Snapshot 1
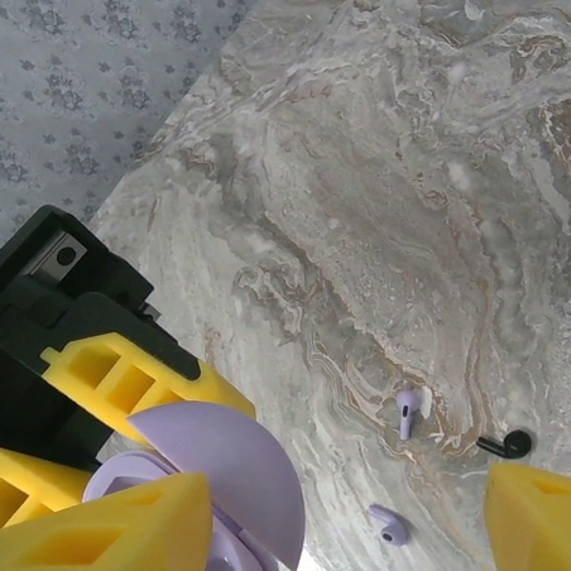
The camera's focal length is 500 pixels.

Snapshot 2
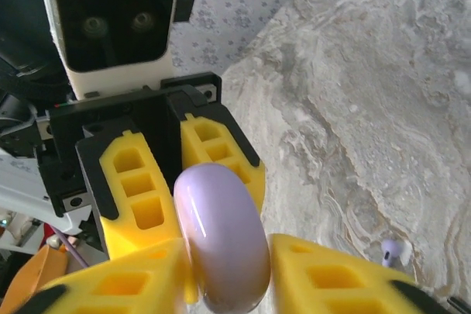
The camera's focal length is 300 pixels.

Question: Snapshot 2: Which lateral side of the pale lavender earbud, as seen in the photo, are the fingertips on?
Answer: left

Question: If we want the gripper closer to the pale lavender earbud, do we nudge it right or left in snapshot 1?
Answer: right

